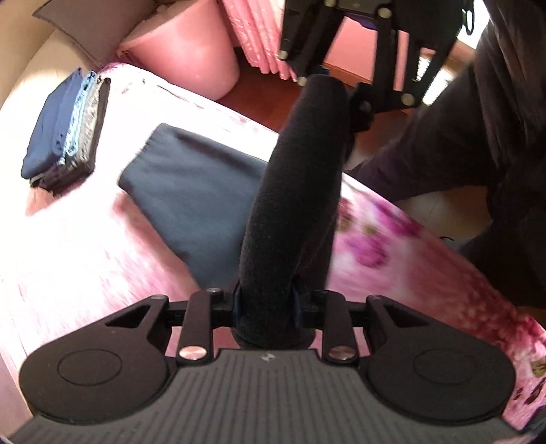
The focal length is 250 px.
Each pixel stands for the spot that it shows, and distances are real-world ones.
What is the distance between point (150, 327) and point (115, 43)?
3.598 feet

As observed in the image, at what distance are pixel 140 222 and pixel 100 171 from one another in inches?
8.95

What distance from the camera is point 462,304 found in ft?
0.93

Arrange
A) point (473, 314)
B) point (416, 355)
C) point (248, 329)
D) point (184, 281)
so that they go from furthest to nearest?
1. point (184, 281)
2. point (473, 314)
3. point (248, 329)
4. point (416, 355)

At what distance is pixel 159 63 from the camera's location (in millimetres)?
788

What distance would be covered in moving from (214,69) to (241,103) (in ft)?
0.79

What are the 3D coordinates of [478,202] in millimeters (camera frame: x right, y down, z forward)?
(938, -99, 856)

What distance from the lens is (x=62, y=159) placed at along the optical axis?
1.623 ft

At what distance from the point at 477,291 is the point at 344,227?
24.3 centimetres

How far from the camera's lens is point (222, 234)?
388mm

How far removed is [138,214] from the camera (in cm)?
46.0

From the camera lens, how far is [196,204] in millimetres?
412

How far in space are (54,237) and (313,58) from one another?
0.75 metres

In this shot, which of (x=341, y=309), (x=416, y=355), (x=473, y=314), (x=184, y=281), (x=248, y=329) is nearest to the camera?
(x=416, y=355)

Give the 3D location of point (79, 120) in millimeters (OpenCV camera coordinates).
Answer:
(-549, -299, 531)

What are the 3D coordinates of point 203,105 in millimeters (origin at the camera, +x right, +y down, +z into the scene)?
(-145, -256, 494)

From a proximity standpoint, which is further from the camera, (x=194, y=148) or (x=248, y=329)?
(x=194, y=148)

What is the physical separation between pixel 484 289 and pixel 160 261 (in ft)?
1.79

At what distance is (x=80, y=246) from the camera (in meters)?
0.47

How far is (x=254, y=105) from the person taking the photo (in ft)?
3.75

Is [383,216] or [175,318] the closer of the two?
[175,318]

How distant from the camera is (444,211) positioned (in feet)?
2.91

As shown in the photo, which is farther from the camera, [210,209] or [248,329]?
[210,209]
